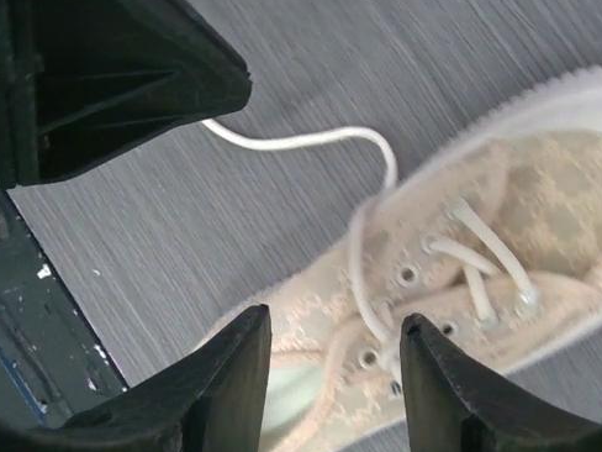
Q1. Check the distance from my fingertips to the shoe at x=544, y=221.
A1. About 0.102 meters

